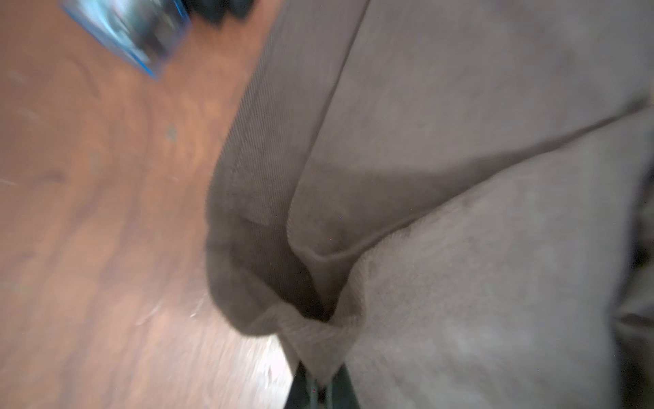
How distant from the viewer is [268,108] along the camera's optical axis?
123 millimetres

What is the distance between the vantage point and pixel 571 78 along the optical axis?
0.486 ft

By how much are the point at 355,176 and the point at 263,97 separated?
6.3 cm

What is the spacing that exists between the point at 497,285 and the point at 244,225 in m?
0.154

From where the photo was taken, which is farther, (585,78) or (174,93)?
(585,78)

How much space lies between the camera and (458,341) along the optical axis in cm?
13.4

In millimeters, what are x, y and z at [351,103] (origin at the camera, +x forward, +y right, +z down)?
(128, 16, -55)

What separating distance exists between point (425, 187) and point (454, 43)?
0.273 feet

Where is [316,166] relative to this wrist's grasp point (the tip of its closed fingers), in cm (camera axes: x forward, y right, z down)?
(3.0, -0.4, -7.2)

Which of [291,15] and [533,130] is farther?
[533,130]

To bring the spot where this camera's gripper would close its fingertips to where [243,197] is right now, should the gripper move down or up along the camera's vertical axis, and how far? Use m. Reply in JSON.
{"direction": "up", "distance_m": 0.056}

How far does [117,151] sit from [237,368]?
12.0 cm

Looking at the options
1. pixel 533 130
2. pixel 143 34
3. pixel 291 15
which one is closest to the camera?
pixel 143 34

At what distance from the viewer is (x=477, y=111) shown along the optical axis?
0.454ft

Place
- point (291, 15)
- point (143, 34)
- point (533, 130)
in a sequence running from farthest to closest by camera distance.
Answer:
point (533, 130) → point (291, 15) → point (143, 34)

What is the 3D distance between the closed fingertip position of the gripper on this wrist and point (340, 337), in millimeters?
9

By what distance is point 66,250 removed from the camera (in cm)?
10.8

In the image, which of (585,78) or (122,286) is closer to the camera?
(122,286)

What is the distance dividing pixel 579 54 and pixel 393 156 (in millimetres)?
144

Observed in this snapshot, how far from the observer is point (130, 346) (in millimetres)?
114

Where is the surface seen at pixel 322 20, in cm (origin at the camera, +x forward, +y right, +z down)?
(12.5, 0.0, -9.6)

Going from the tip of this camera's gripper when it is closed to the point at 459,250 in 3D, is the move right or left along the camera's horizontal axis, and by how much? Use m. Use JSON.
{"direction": "right", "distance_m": 0.081}

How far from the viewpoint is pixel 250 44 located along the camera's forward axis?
4.71 inches

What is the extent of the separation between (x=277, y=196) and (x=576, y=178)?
7.55 inches

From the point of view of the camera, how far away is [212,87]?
0.385ft

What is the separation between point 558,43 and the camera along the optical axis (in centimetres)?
14.6

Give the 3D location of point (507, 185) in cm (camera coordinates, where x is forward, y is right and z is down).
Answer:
(14.0, 11.3, -1.3)
